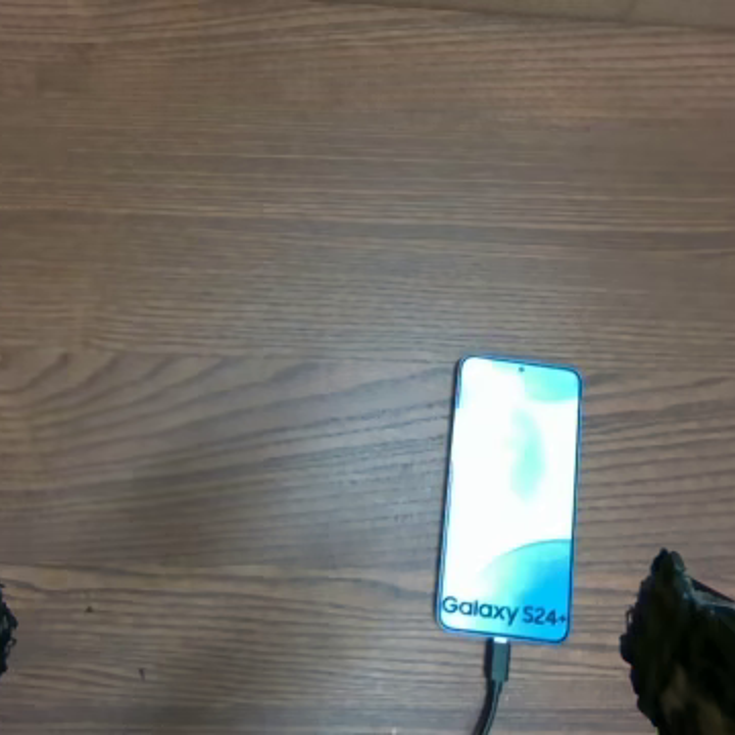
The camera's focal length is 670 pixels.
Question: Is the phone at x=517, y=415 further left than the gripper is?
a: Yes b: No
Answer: b

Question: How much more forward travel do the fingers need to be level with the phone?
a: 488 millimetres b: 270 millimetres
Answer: b

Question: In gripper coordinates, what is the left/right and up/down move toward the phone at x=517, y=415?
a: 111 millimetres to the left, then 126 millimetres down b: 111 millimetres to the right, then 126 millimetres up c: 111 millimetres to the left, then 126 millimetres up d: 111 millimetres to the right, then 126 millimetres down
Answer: d

